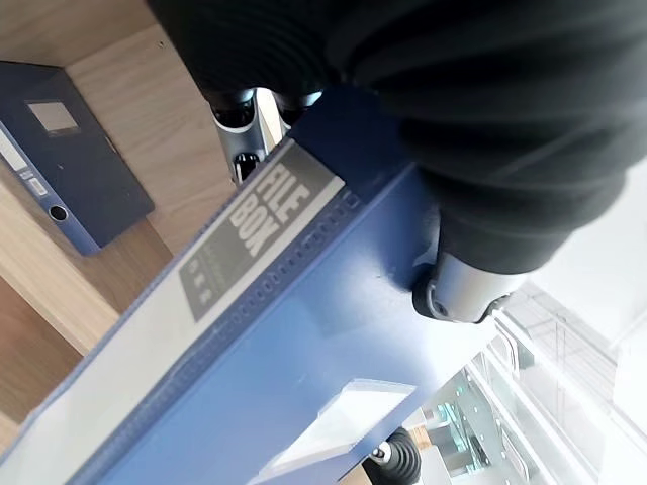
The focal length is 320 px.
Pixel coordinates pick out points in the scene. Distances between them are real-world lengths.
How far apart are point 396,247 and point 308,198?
2.8 cm

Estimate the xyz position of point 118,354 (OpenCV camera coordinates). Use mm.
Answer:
(-72, 32, 108)

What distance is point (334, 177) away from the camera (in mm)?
83

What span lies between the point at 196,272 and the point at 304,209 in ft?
0.140

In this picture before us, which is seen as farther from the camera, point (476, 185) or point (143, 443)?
point (143, 443)

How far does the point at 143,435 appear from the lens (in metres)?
0.085

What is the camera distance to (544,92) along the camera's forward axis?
0.047m

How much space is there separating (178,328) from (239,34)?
7.8 centimetres

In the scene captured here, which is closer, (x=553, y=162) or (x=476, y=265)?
(x=553, y=162)

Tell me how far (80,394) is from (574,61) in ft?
0.521

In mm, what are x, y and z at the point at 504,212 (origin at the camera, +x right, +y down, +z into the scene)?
(35, -9, 63)

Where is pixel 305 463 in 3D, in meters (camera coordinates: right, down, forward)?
(-0.012, 0.103, 0.161)

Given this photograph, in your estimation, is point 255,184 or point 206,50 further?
point 255,184

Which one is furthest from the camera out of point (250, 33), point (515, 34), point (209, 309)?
point (209, 309)

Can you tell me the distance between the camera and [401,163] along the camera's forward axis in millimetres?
74

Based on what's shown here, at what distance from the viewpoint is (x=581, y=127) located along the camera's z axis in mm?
49

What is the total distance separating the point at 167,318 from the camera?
3.95 inches

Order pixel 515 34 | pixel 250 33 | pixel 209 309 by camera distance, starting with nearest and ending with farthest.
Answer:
pixel 515 34 → pixel 250 33 → pixel 209 309

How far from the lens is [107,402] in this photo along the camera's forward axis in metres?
0.100

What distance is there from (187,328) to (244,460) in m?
0.061

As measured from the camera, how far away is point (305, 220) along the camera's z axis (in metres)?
0.084

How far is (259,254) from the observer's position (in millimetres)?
89

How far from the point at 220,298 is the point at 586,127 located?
0.290 feet
